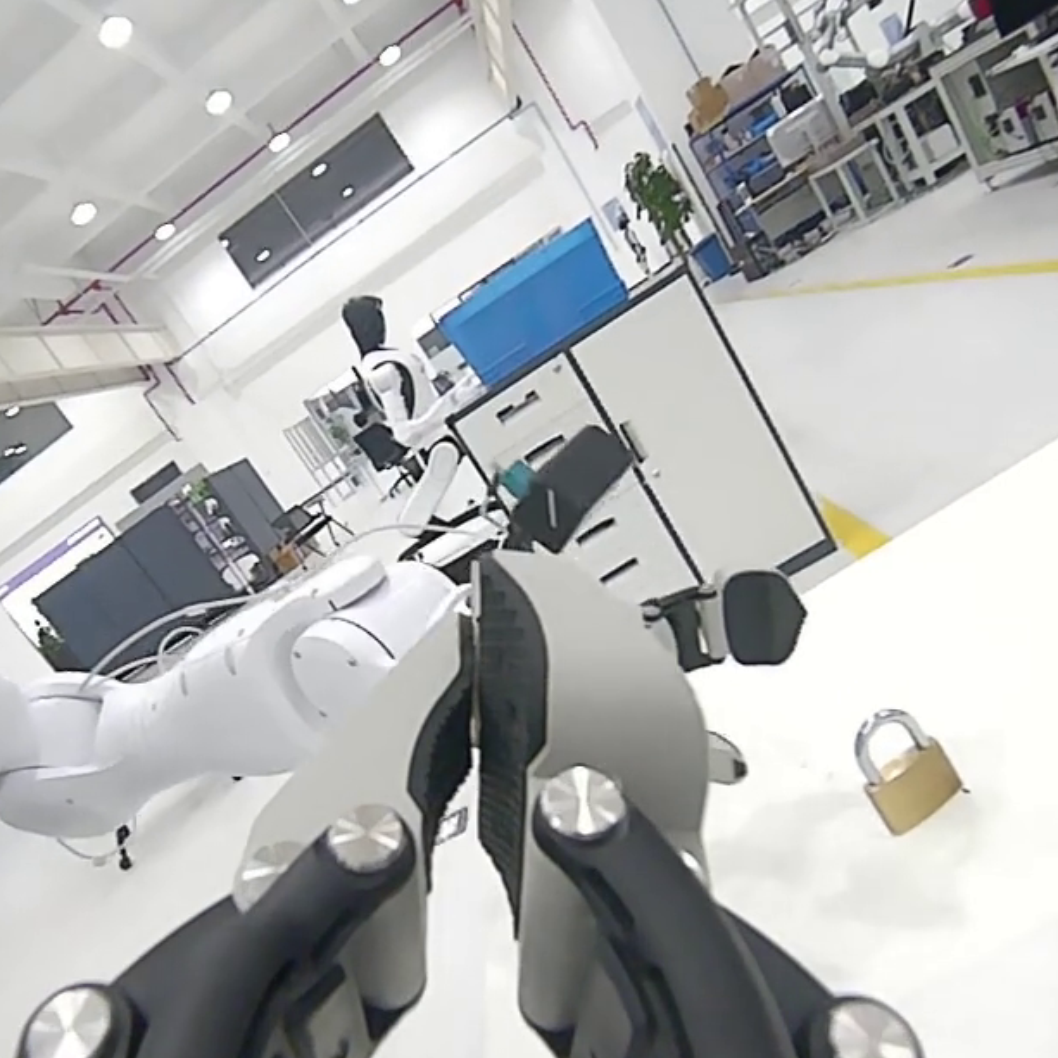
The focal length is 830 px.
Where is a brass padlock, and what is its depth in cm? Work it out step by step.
Pixel: (913, 782)
Opposite edges: (867, 789), (938, 742)
Apparent size = sqrt((938 - 867)**2 + (789 - 742)**2) = 85 px
Actual size ~ 4.3 cm
Depth = focal length * actual size / apparent size = 830 * 4.3 / 85 = 42.0 cm
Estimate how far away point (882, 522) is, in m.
2.328
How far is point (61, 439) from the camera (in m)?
5.900
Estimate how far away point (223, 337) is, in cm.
596.3
